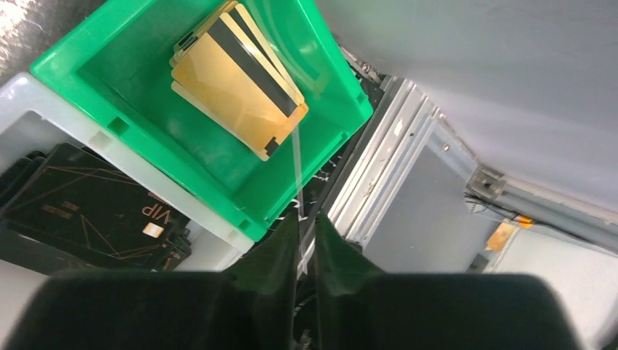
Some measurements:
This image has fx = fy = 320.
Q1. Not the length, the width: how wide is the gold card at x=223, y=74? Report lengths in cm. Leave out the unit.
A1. 5.5

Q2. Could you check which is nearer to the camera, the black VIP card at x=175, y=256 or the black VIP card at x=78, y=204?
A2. black VIP card at x=78, y=204

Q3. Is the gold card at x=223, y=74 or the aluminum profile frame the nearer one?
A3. gold card

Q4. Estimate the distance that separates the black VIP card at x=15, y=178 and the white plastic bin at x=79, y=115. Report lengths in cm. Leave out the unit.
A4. 9.0

